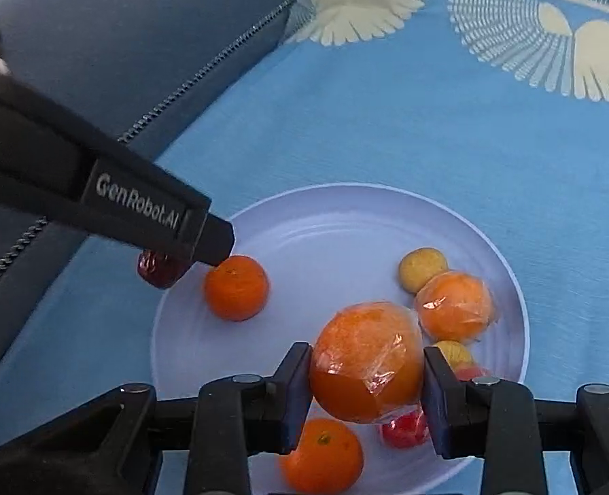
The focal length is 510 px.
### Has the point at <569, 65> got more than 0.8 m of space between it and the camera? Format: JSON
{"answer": false}

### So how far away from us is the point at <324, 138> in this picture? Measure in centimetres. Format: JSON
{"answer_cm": 40.0}

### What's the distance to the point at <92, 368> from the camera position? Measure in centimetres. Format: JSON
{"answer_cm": 28.4}

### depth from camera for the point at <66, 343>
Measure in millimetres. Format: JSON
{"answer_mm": 295}

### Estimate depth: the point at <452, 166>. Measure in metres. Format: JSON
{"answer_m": 0.360}

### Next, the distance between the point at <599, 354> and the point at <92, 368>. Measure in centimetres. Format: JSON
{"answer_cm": 29.5}

